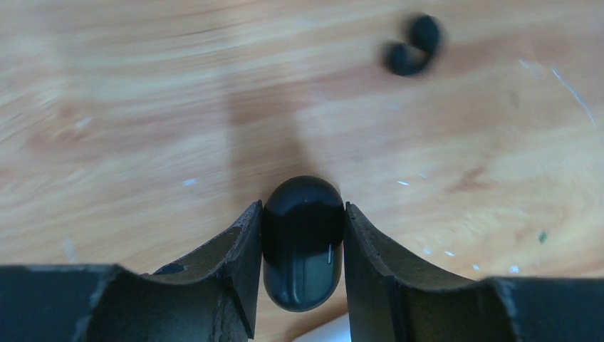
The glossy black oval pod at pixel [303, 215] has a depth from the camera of 0.129 metres.
